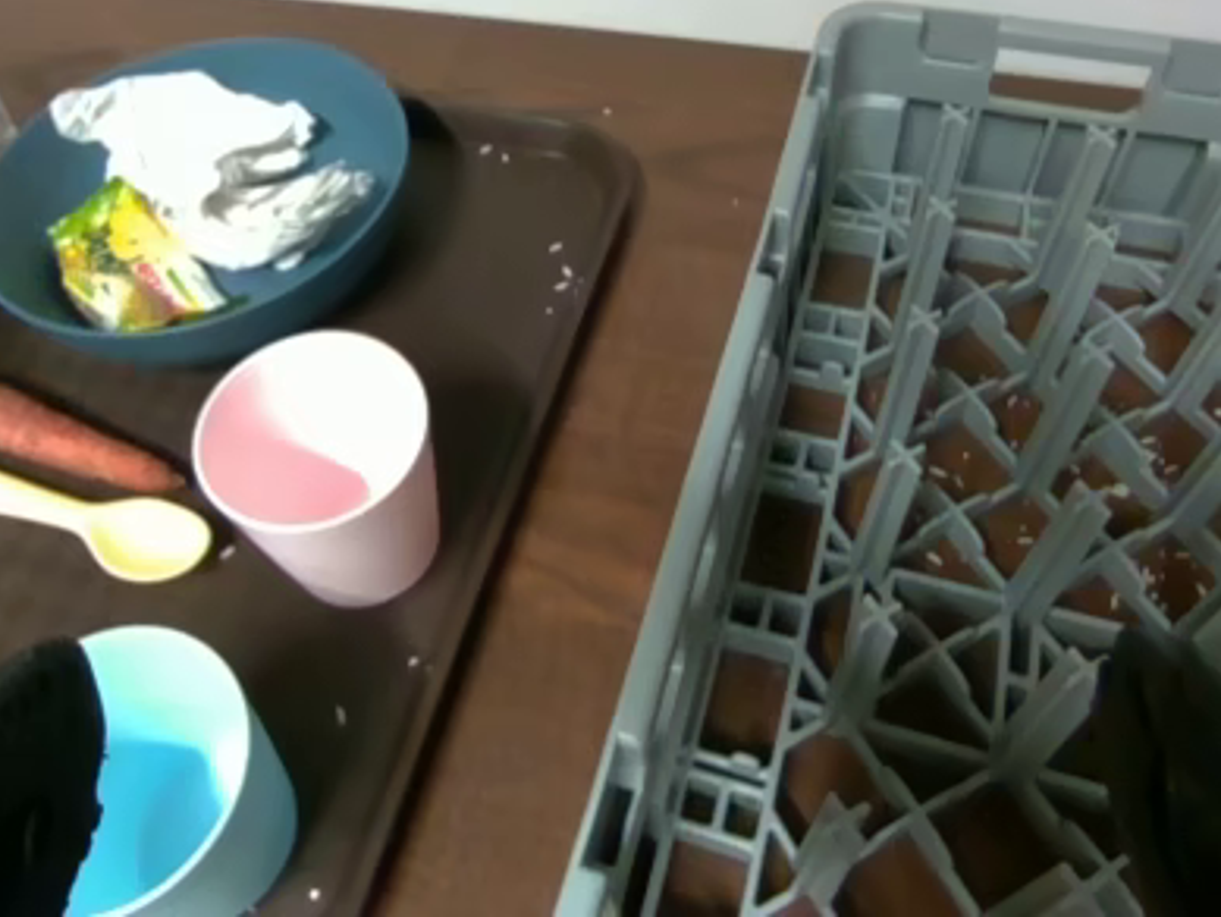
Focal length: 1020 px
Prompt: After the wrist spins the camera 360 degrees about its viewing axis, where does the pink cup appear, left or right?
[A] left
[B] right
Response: [A] left

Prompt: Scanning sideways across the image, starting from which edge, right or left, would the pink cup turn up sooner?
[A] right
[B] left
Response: [B] left

